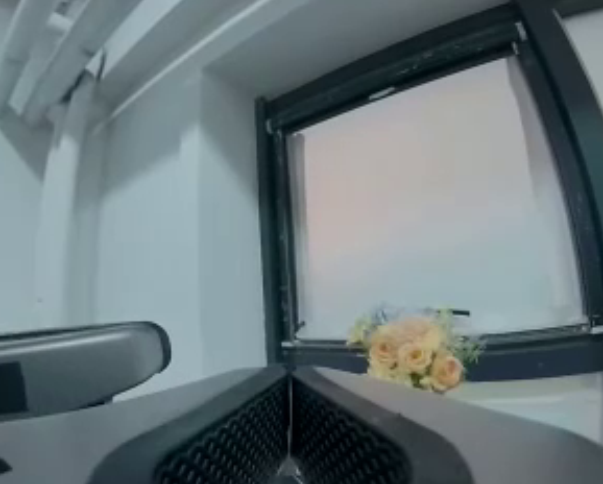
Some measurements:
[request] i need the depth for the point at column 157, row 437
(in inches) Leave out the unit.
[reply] 2.6
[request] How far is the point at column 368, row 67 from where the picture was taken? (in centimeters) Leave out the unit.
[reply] 86.4
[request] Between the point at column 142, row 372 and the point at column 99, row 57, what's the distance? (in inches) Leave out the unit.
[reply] 61.7
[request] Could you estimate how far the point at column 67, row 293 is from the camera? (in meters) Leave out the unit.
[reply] 0.982
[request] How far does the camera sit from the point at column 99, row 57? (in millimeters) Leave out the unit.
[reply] 1120
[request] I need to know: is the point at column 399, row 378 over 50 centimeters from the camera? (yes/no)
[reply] no
